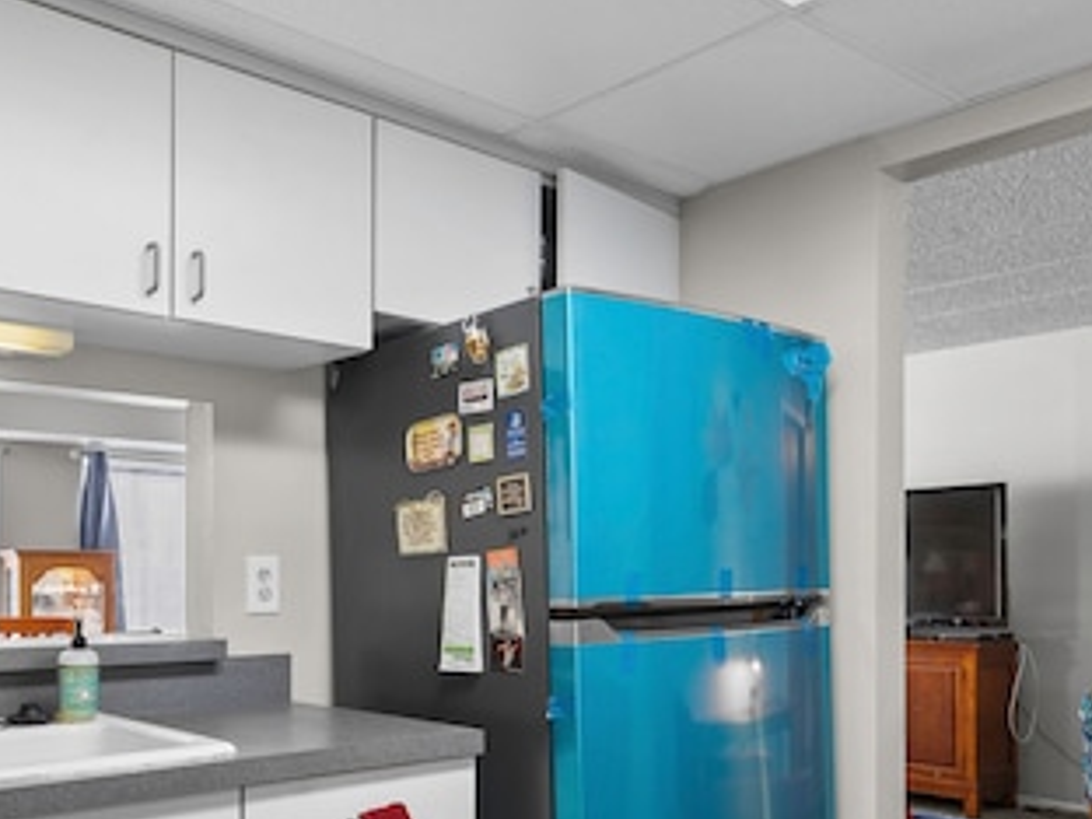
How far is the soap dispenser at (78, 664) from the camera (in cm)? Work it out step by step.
Opposite edges: (79, 619), (78, 722)
Real span ≈ 18.0 cm
Span in pixels = √((79 - 78)² + (722 - 619)²) = 103 px
Focal length ≈ 1160 px
Depth = focal length × real span / span in pixels = 1160 × 18.0 / 103 = 202.7 cm
